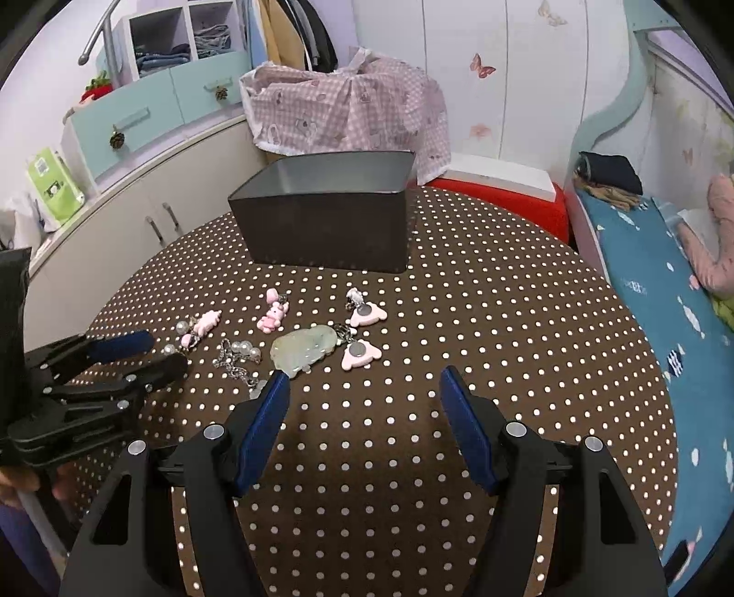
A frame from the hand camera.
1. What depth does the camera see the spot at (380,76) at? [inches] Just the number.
27.2
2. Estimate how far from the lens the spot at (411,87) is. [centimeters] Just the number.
86.7
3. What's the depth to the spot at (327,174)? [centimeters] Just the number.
20.2
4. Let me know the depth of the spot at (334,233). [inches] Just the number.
8.0
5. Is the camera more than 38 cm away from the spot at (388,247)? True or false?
False.
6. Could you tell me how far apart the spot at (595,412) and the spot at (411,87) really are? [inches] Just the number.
47.0
